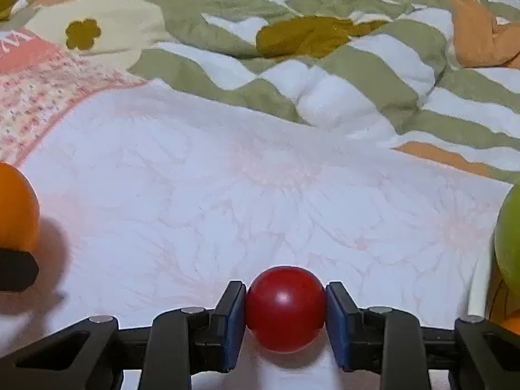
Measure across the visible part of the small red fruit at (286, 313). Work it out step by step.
Actual size: about 3.0 cm
Edge pixels: (286, 265), (286, 353)
Size in the image = 353 - 265 = 88 px
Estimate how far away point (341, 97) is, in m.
0.493
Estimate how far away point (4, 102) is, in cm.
26.4
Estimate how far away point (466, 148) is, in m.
0.499
